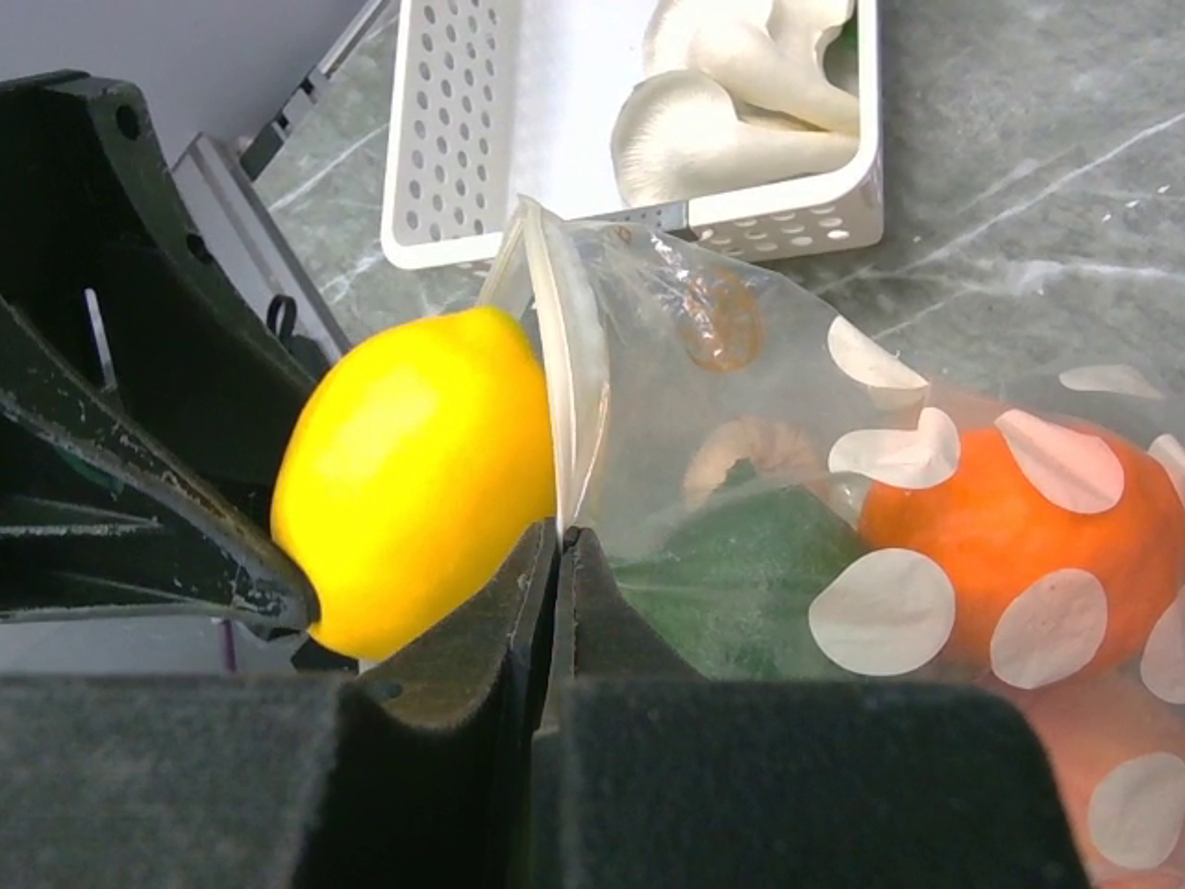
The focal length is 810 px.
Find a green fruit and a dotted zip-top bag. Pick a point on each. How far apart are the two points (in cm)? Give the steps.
Green fruit: pixel (747, 556), depth: about 15.7 cm
Dotted zip-top bag: pixel (976, 556), depth: about 16.7 cm
Offset in the image plane: about 5.0 cm
Depth offset = 16.7 - 15.7 = 1.0 cm
Distance = sqrt(offset in the image plane^2 + depth offset^2) = sqrt(5.0^2 + 1.0^2) = 5.1 cm
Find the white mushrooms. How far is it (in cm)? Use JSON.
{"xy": [728, 95], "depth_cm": 31.0}
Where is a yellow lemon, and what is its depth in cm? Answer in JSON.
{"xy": [413, 478], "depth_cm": 16.8}
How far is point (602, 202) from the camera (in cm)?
39.9
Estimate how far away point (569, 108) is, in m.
0.417
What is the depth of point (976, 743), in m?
0.031
